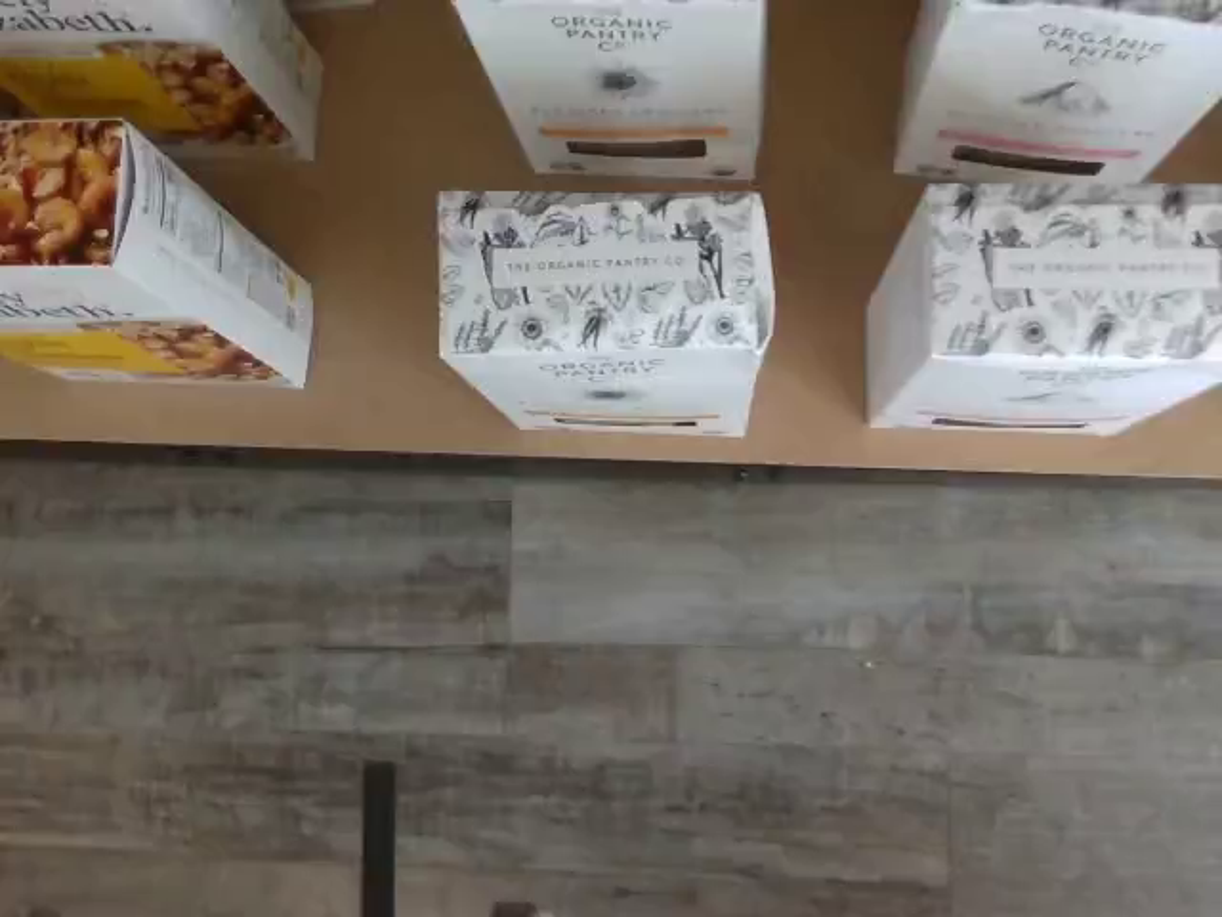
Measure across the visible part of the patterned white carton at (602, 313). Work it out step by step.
True span ≈ 12.2 cm
Endpoints: (441, 313), (771, 315)
Apparent span = sqrt((771 - 441)^2 + (315 - 313)^2) = 330 px
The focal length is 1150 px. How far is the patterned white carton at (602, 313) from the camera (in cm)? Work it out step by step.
Distance = focal length * true span / apparent span = 1150 * 12.2 / 330 = 42.5 cm
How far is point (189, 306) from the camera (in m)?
0.481
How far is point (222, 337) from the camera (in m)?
0.517
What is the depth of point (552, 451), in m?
0.609
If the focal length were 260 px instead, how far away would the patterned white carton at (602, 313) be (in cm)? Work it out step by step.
Distance = focal length * true span / apparent span = 260 * 12.2 / 330 = 9.6 cm
